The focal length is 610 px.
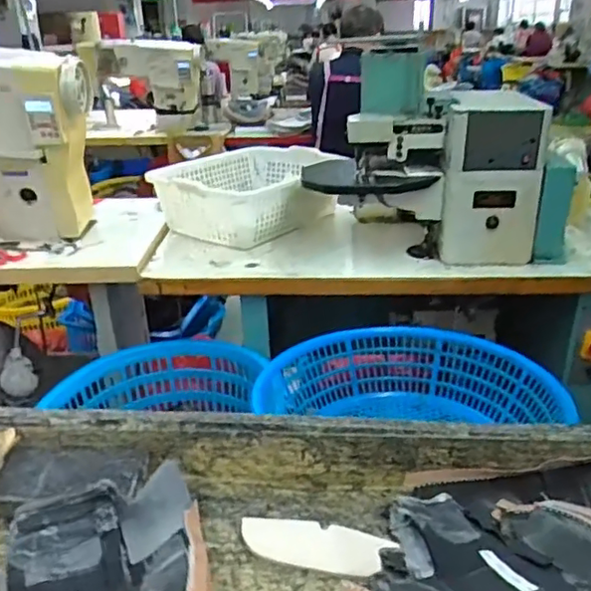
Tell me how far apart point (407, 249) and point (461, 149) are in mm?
261

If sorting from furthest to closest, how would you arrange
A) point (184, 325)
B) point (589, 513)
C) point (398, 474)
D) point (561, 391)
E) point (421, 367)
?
point (184, 325) → point (421, 367) → point (561, 391) → point (398, 474) → point (589, 513)

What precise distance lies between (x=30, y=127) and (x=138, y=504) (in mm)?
962

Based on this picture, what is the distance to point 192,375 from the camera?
4.651ft

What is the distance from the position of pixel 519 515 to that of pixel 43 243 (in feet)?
3.948

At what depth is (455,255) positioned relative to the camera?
1.352 meters

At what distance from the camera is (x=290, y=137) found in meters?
2.682

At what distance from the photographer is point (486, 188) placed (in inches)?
49.44

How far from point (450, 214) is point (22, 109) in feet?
3.034

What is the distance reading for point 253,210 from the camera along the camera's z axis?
138.2cm

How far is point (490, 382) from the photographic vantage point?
1163mm

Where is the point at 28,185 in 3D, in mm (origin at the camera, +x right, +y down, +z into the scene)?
(-603, -248, 1371)

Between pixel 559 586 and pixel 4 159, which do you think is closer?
pixel 559 586

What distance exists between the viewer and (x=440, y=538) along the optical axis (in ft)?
1.516

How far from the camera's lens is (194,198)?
1427mm

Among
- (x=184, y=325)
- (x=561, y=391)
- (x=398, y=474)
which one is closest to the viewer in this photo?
(x=398, y=474)

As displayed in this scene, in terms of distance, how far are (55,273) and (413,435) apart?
0.950 m

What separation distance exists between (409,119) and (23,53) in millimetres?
814

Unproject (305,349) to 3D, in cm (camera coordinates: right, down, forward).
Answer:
(2.1, 11.0, 122.9)

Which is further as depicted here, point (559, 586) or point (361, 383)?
point (361, 383)

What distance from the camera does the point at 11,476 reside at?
25.84 inches

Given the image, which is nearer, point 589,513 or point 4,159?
point 589,513

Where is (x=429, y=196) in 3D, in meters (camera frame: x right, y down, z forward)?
(0.297, -0.219, 1.358)
